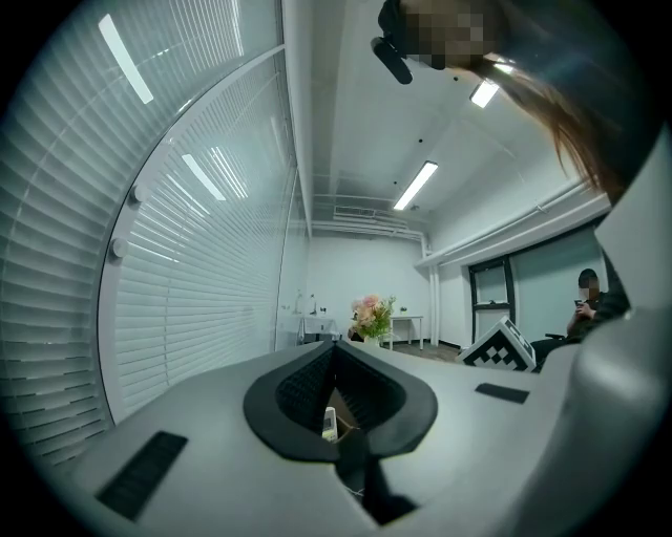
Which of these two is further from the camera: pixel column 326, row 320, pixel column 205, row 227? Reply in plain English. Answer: The farther one is pixel column 326, row 320.
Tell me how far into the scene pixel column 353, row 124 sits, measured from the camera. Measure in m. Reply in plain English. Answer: Approximately 1.79 meters.
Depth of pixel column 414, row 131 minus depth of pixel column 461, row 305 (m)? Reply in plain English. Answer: Approximately -0.97 meters.
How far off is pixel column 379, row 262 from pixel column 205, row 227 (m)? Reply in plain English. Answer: It comes to 3.57 meters.
